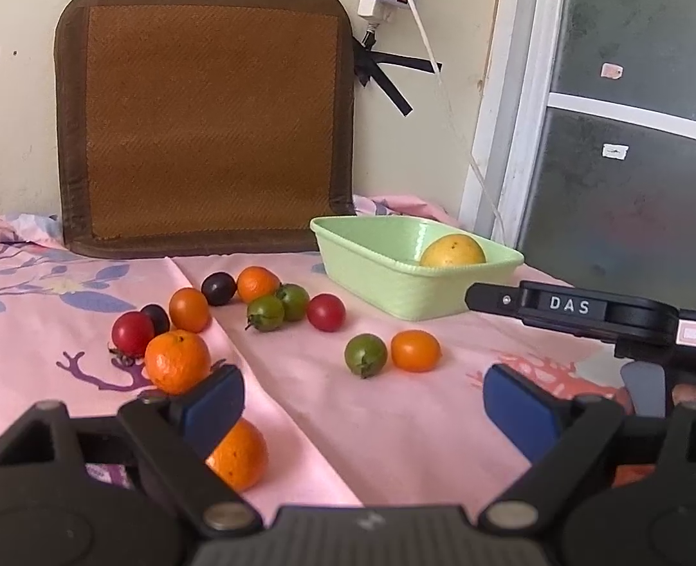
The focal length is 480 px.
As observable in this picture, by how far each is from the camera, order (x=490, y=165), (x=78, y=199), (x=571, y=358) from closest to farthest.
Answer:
1. (x=571, y=358)
2. (x=78, y=199)
3. (x=490, y=165)

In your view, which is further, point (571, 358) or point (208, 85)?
point (208, 85)

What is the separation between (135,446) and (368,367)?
235mm

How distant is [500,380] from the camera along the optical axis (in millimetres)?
129

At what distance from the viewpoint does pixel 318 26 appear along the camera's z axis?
56.1cm

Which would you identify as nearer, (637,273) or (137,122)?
(137,122)

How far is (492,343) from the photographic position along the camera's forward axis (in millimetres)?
385

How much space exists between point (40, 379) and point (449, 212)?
0.712 meters

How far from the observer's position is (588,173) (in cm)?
62.8

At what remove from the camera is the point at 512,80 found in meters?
0.723

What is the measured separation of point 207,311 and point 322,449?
5.66 inches

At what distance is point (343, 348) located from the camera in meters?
0.346

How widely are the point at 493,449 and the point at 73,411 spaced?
0.786 ft

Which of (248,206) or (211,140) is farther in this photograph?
(248,206)

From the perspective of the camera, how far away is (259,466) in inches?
8.03

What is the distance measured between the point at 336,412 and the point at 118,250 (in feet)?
1.077

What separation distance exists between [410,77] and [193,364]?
58.7cm

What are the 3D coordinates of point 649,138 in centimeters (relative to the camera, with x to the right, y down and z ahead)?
(40.5, -19.2, 53.3)

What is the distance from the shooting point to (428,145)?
0.752 meters

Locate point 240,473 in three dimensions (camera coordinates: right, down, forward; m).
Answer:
(-0.047, 0.083, 0.195)

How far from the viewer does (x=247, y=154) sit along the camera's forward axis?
0.581m

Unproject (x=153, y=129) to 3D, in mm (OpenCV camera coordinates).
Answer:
(-233, -179, 517)

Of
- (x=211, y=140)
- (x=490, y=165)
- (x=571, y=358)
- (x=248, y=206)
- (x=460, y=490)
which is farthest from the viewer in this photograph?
(x=490, y=165)
